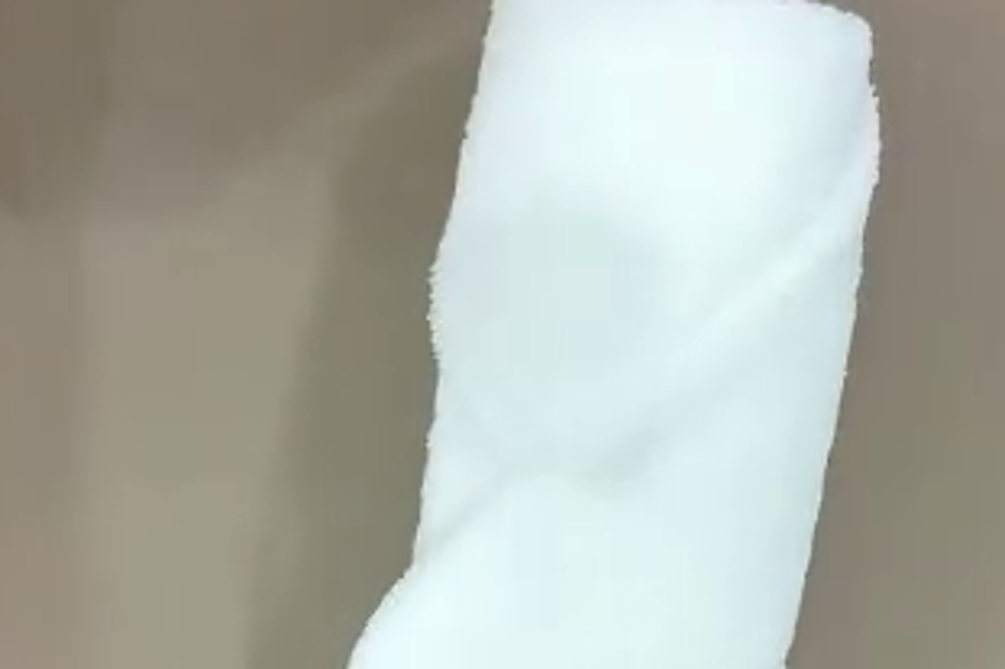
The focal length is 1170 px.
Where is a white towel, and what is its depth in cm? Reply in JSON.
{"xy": [605, 454], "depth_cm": 19.7}
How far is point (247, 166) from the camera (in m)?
0.255
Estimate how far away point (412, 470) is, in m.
0.274
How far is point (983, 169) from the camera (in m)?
0.249
